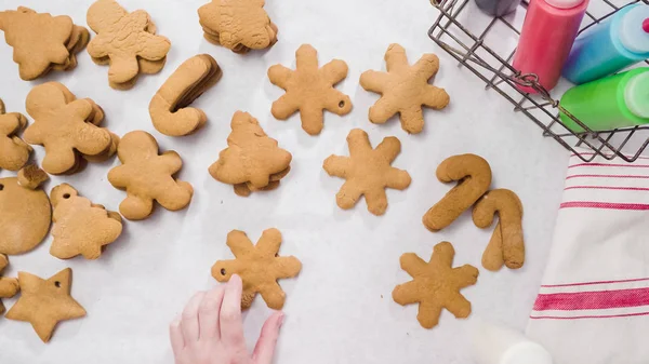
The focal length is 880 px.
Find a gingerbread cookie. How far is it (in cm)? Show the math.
Position in the image: (66, 127)
Edge pixels: (31, 89), (98, 159)
Apparent span = √((98 - 31)² + (159 - 89)²) = 97 px
Real span ≈ 8.8 cm
Distance from the camera = focal length × real span / apparent span = 880 × 8.8 / 97 = 79.8 cm
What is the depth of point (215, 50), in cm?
84.1
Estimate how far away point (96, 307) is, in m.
0.824
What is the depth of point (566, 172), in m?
0.817
